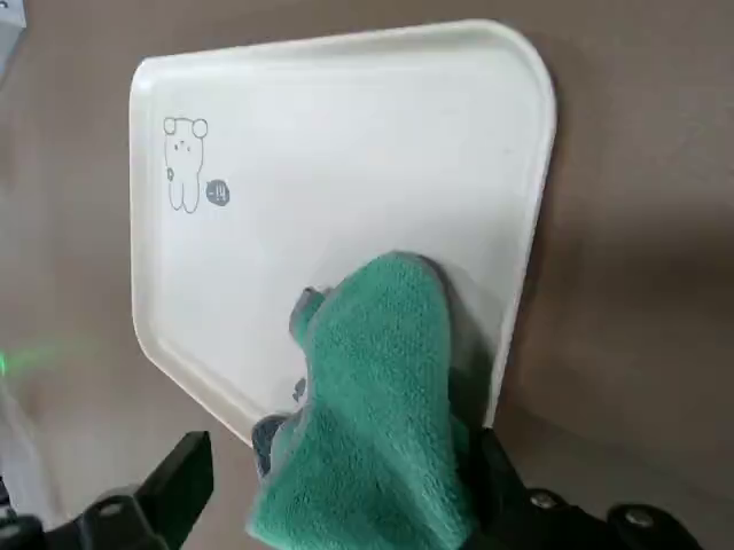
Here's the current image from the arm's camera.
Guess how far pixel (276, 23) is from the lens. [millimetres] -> 225
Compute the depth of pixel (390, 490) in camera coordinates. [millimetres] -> 145
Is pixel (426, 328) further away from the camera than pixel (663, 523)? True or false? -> True.
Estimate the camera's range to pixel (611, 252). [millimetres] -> 136
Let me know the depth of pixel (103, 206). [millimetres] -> 406
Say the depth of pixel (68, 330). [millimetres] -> 523
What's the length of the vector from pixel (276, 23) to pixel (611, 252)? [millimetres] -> 194
